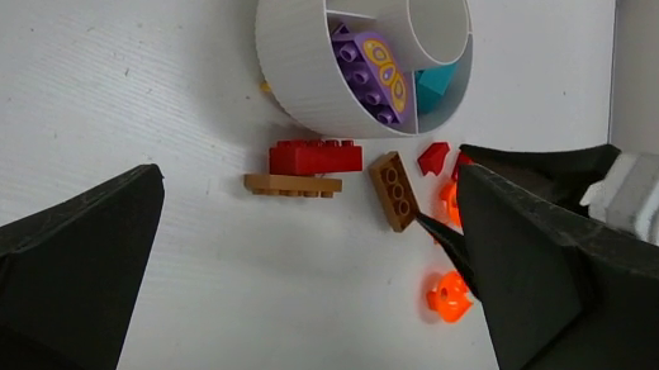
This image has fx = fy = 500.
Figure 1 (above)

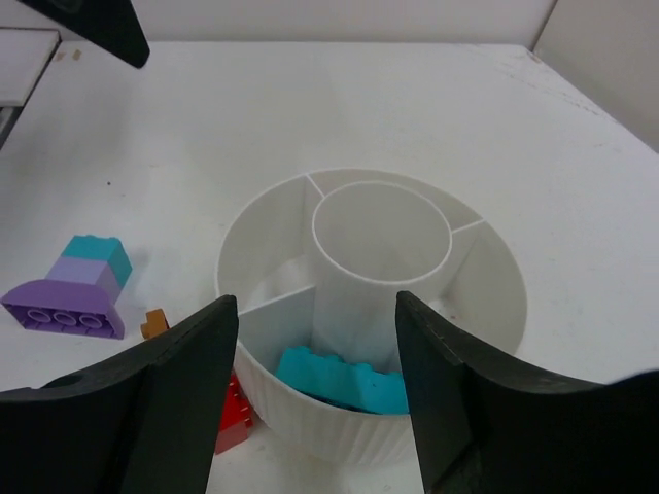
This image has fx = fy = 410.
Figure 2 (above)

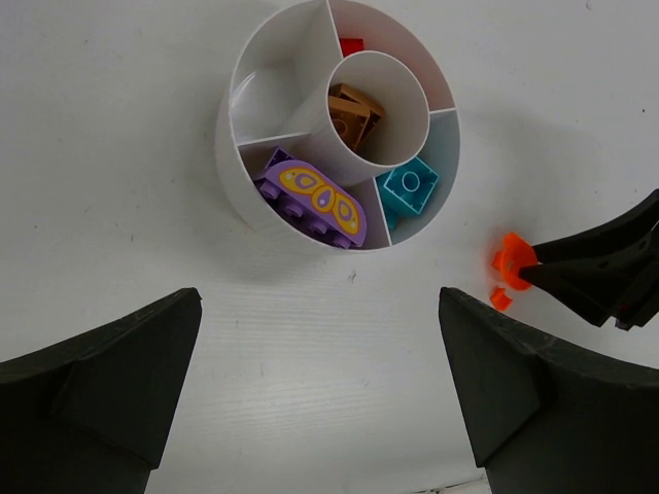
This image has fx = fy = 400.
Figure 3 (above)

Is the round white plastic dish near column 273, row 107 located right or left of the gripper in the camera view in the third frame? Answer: Left.
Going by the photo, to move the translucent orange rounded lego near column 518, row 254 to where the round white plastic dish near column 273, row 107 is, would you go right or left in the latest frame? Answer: Left.
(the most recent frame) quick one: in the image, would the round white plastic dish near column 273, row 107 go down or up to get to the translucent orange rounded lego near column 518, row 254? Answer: Down.
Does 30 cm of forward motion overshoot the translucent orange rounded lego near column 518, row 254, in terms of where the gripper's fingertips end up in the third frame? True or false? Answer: True.
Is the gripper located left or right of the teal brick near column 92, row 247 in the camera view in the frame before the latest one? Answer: Right.
